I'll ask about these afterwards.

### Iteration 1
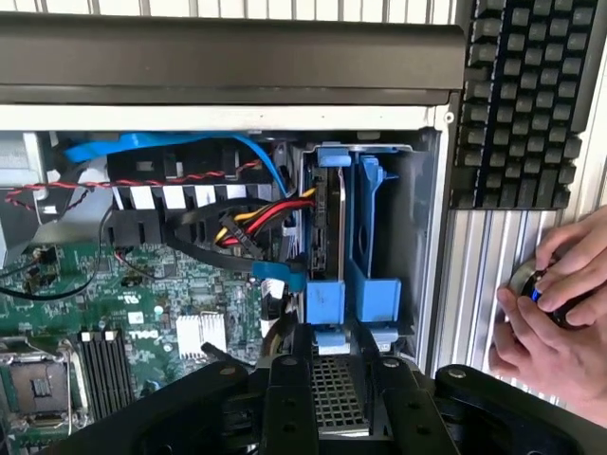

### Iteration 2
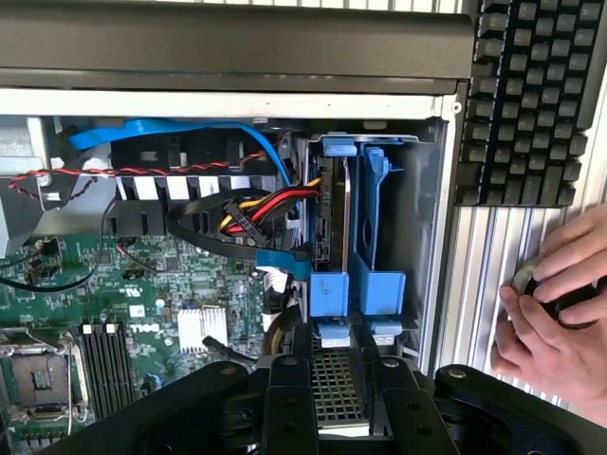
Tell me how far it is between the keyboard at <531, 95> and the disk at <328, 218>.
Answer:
0.245 metres
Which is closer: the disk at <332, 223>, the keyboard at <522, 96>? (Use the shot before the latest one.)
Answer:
the disk
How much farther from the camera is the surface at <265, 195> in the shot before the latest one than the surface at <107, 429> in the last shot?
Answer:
0.178 metres
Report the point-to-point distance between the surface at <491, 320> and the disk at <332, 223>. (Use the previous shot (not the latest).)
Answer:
0.312 metres
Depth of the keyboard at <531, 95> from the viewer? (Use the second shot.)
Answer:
0.321 metres
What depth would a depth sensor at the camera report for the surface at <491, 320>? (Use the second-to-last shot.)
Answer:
0.423 metres
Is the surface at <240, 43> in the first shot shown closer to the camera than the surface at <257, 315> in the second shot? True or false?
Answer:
true
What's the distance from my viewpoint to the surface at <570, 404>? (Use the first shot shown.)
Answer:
0.390 metres
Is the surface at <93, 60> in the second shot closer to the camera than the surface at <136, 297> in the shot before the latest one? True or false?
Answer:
true
